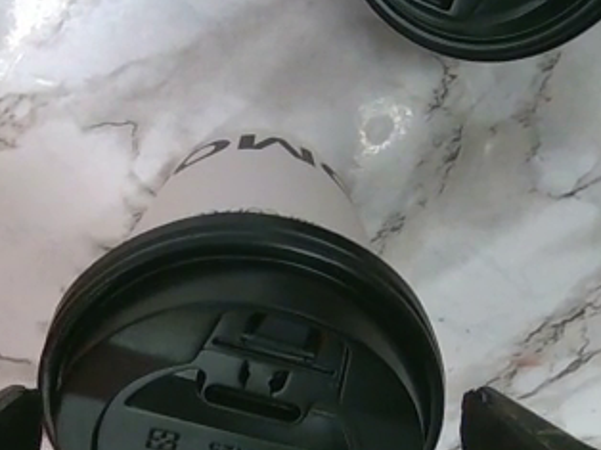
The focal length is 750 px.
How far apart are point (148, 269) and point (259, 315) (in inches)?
0.94

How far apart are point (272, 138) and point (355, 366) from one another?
0.104m

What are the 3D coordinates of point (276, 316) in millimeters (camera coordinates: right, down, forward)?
(-5, 17, 140)

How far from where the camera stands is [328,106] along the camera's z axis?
248 mm

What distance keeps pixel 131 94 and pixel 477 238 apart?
128mm

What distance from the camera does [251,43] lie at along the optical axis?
239 millimetres

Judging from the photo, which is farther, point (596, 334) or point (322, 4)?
point (596, 334)

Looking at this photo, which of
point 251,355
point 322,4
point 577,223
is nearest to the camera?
point 251,355

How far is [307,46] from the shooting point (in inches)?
9.45

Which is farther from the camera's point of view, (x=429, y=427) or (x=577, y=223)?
(x=577, y=223)

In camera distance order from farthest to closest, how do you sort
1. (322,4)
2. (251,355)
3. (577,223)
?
(577,223)
(322,4)
(251,355)

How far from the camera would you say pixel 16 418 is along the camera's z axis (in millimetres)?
130

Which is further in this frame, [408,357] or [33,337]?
[33,337]

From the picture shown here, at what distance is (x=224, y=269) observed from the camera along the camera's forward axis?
142 mm

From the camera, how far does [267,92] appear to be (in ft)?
0.807

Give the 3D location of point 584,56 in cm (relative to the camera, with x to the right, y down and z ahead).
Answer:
(8.9, -5.2, 24.3)

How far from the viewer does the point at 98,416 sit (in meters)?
0.149

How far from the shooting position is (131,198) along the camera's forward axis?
0.260m

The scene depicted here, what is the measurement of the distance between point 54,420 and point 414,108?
0.502ft

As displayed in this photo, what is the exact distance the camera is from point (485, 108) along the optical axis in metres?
0.250

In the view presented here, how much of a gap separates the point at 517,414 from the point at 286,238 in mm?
54

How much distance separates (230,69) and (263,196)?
0.086 m

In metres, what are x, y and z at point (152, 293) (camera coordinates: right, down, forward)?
(-0.028, 0.013, 0.141)
